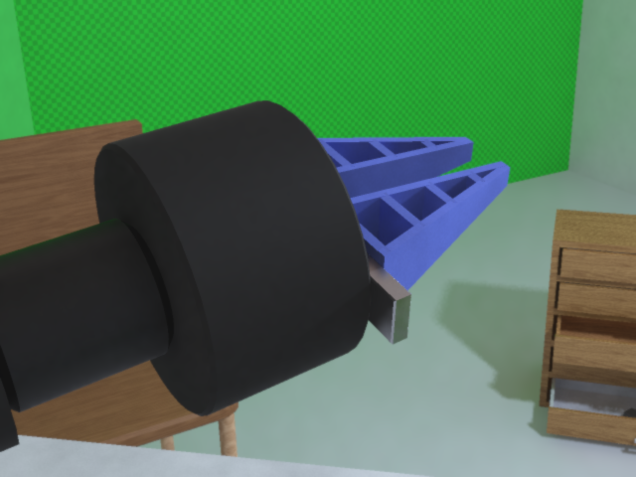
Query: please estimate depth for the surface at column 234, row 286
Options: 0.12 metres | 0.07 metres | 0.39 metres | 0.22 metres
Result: 0.22 metres
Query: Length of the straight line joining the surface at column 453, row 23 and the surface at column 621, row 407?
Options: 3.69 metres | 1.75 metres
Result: 1.75 metres
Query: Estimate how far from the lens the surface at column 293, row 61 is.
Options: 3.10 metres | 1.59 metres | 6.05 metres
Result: 3.10 metres
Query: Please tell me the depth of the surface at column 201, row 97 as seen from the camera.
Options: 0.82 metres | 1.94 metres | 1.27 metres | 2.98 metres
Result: 2.98 metres
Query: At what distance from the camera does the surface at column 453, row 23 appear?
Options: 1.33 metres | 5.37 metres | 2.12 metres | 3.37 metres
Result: 3.37 metres
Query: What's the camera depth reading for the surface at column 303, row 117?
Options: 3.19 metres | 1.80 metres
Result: 3.19 metres
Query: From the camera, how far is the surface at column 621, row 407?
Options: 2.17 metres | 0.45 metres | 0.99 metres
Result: 2.17 metres
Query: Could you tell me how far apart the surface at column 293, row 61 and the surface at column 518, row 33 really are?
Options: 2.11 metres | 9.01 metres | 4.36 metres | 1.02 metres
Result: 1.02 metres
